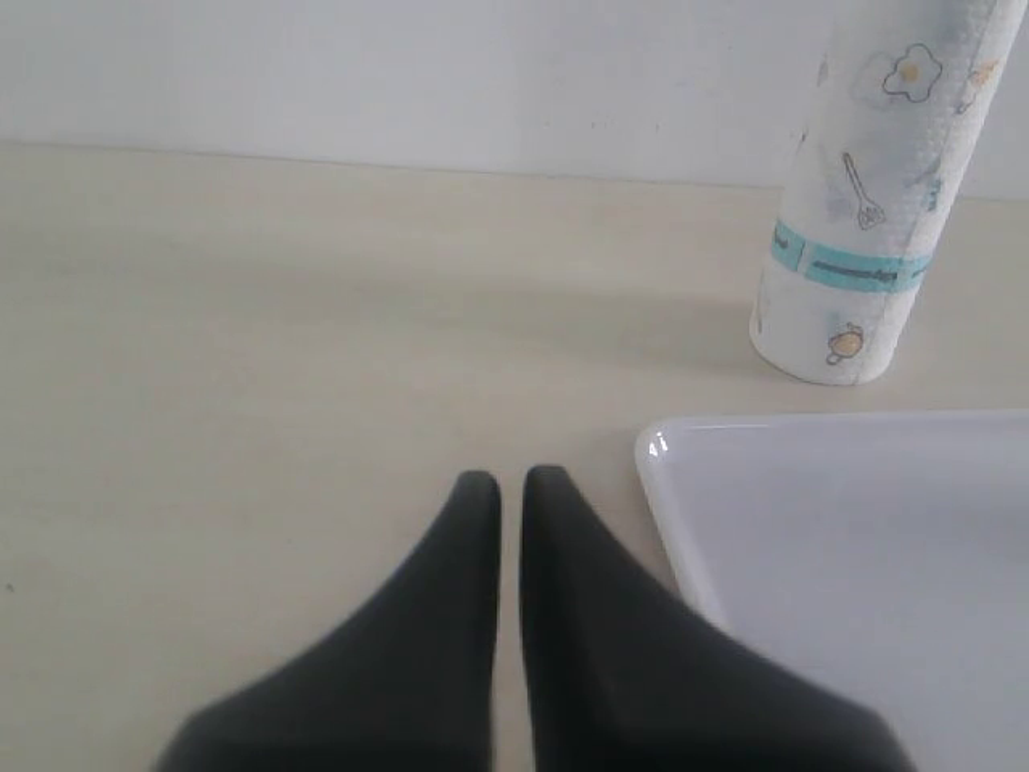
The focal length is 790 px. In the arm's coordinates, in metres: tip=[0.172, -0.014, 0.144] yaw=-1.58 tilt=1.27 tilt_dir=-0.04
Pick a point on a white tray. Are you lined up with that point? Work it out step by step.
White tray: pixel (856, 546)
Going straight down, the gripper lands: below the picture
Gap right in the picture ≈ 0.157 m
Gap up in the picture ≈ 0.139 m
Picture right, in the arm's axes = (cos(yaw), sin(yaw)) = (cos(-1.58), sin(-1.58)) = (-0.009, -1.000)
Picture up, in the arm's axes = (-sin(yaw), cos(yaw)) = (1.000, -0.009)
Move = gap right × picture right + gap up × picture up = 0.157 × (-0.009, -1.000) + 0.139 × (1.000, -0.009) = (0.138, -0.158) m
Target = tip + move = (0.172, -0.014) + (0.138, -0.158) = (0.310, -0.172) m
Length of the move = √(0.138² + (-0.158)²) = 0.210 m
Lined up (within 0.02 m)? 0.210 ≥ 0.02, so no
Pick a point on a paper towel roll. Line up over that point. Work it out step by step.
Paper towel roll: pixel (909, 73)
Going straight down, the gripper lands: below the picture
Gap right in the picture ≈ 0.178 m
Gap up in the picture ≈ 0.285 m
Picture right, in the arm's axes = (cos(yaw), sin(yaw)) = (cos(-1.58), sin(-1.58)) = (-0.009, -1.000)
Picture up, in the arm's axes = (-sin(yaw), cos(yaw)) = (1.000, -0.009)
Move = gap right × picture right + gap up × picture up = 0.178 × (-0.009, -1.000) + 0.285 × (1.000, -0.009) = (0.283, -0.181) m
Target = tip + move = (0.172, -0.014) + (0.283, -0.181) = (0.455, -0.195) m
Length of the move = √(0.283² + (-0.181)²) = 0.336 m
Lined up already (within 0.02 m)? 0.336 ≥ 0.02, so no
